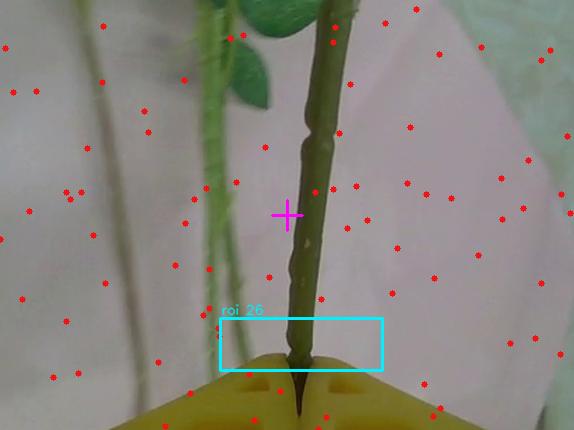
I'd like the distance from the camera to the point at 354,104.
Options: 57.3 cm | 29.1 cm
29.1 cm
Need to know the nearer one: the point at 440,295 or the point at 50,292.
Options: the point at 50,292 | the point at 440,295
the point at 50,292
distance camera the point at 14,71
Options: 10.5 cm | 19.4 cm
19.4 cm
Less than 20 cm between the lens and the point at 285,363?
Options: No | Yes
Yes
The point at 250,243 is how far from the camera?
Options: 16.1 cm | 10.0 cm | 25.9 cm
25.9 cm
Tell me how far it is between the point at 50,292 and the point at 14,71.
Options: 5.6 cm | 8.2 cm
8.2 cm
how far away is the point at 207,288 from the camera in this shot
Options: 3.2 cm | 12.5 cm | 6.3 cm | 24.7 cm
24.7 cm
